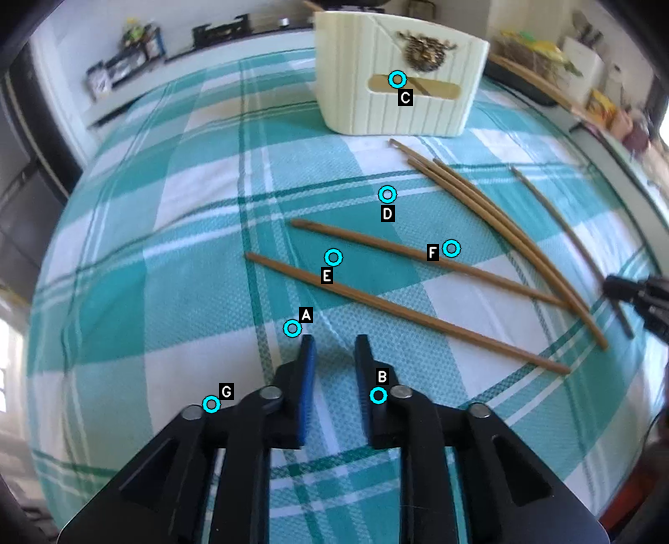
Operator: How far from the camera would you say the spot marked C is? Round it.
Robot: 7 inches
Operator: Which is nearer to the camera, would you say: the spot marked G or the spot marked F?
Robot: The spot marked G
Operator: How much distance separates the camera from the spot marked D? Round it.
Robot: 7 inches
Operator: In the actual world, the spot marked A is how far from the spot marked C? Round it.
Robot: 9 inches
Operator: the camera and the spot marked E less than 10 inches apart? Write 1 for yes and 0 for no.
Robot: 1
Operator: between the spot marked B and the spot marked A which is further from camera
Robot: The spot marked A
